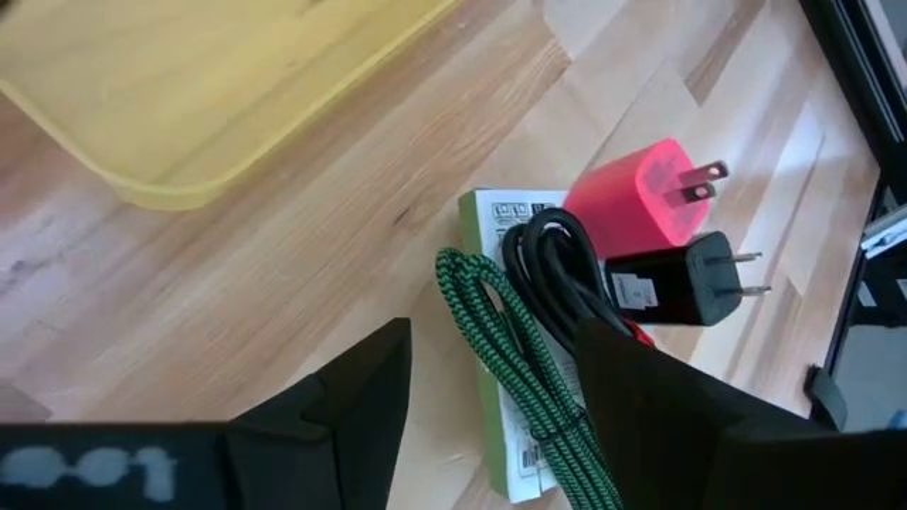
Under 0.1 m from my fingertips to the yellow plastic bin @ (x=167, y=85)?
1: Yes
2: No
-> 2
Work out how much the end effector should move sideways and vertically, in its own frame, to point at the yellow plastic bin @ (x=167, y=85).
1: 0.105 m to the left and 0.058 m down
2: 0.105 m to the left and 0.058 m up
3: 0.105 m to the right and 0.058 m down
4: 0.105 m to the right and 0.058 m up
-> 2
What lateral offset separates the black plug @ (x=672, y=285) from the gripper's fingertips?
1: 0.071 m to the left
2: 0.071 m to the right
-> 2
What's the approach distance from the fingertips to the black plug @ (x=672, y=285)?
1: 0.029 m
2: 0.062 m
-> 2
